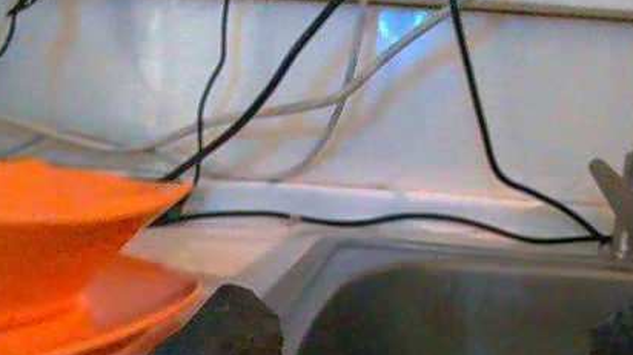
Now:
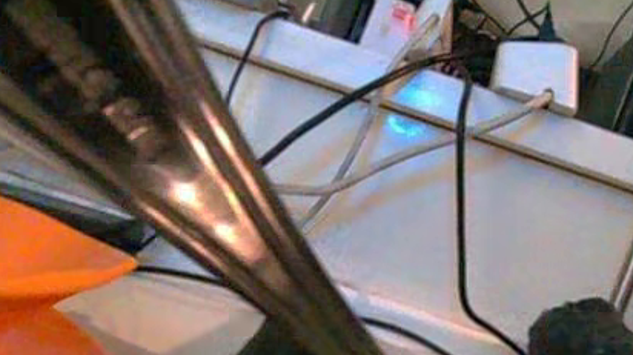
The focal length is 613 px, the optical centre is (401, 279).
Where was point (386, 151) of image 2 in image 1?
[386, 43]
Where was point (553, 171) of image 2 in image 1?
[555, 20]
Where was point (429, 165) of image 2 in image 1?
[432, 46]
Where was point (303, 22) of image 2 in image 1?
out of view
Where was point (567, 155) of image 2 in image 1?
[565, 0]
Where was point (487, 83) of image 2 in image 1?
out of view
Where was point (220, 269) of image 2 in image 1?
moved
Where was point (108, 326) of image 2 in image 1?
[178, 265]
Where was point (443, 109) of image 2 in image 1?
out of view
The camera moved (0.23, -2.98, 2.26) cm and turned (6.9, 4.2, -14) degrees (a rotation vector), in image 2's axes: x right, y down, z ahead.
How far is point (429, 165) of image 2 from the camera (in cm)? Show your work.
Match in image 1: (432, 46)
Lens distortion: small
Corrected for the turn = (432, 46) rotated by (-6.9, -4.2, 14) degrees = (432, 136)
Parallax in y = 136 - 165 = -29 px
Pixels from centre = 136 - 279 = -143 px
Depth = (focal length × move down - pixels from centre × move ahead) / parallax = (613 × (-2.98) - (-143) × 2.26) / (-29) = (-1826.74 - (-323.18)) / (-29) = -1503.56 / (-29) = 51.8 cm
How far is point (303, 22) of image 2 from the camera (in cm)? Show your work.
Match in image 1: out of view, so can't triangulate
Estimated depth ≈ 53.0 cm
